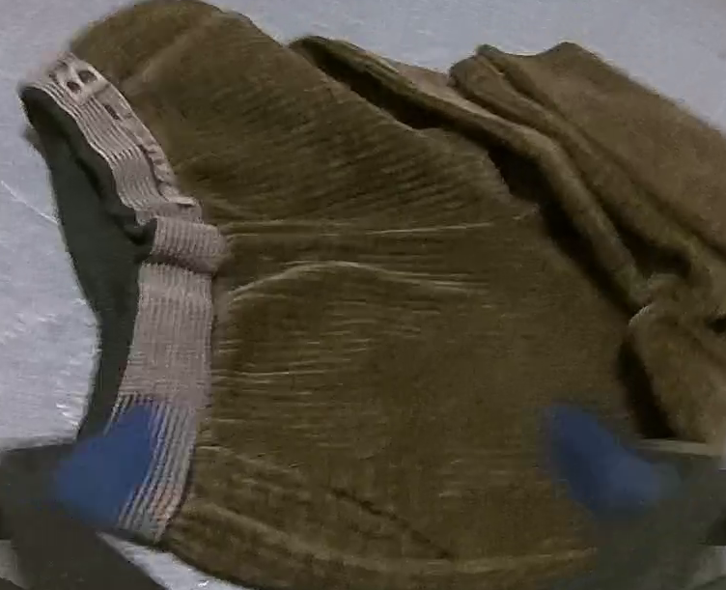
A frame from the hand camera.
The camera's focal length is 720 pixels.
Compared with the point at (663, 216), is the waistband at (175, 302) farther from the camera?
=> no
Is the distance from the camera to the pants at (438, 284) smaller than the distance from the camera to the point at (290, 433)?
=> no
How far are the pants at (438, 284) and the waistband at (175, 302) from each other?
=> 148 mm
Need depth of the point at (256, 170) from the camera.
=> 398 mm
Along the viewing direction, how far away is the point at (309, 362)?
=> 332 mm
